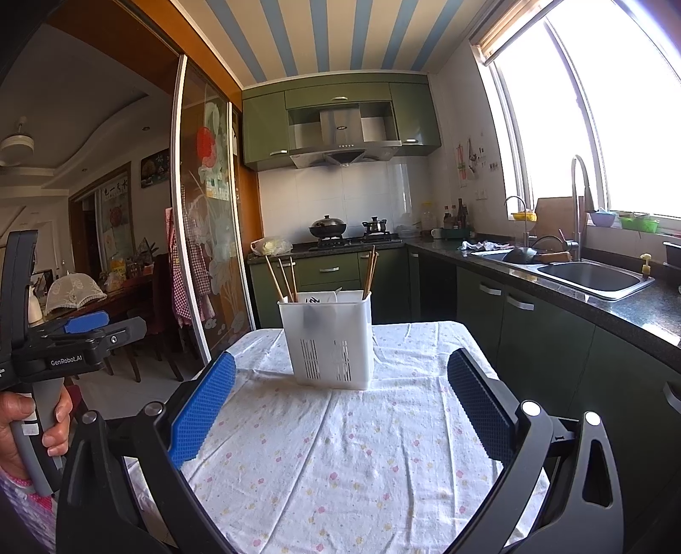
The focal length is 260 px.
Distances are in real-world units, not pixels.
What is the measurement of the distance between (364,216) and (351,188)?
0.309 metres

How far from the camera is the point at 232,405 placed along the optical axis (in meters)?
0.387

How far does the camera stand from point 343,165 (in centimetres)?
237.7

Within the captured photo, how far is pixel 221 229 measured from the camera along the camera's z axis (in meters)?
1.638

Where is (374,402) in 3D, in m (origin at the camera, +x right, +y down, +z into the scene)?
(0.056, 0.187, 0.376)

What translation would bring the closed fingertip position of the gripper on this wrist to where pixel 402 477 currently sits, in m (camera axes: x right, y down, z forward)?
(0.070, 0.182, 0.098)

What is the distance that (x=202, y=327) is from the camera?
127.2 centimetres

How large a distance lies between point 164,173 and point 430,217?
2988mm

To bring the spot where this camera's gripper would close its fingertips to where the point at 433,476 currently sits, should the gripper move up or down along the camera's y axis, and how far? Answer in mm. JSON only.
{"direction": "down", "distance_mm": 179}

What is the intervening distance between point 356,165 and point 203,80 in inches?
64.55

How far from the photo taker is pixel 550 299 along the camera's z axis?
51.2cm

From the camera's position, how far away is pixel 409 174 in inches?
95.59

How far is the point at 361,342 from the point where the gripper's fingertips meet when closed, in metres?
0.265

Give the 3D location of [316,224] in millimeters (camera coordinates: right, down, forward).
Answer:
(-191, -483, 2203)

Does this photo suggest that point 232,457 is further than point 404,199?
No

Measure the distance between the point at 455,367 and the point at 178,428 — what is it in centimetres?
11.2

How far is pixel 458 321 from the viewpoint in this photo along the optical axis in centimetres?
117.5

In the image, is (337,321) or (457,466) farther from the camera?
(337,321)

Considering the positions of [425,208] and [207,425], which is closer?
[207,425]

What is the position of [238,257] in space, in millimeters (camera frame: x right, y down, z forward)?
(-771, -184, 1914)

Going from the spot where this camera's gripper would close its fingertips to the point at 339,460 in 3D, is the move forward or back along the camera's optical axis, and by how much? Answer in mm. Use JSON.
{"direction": "forward", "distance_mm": 137}

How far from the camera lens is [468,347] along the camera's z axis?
48.5 cm

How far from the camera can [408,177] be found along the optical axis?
2432 mm

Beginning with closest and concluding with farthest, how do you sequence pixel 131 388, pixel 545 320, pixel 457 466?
pixel 457 466, pixel 545 320, pixel 131 388

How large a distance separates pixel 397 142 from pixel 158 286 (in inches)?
84.48

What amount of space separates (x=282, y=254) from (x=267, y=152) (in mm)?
908

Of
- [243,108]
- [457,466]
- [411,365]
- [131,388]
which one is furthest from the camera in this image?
[243,108]
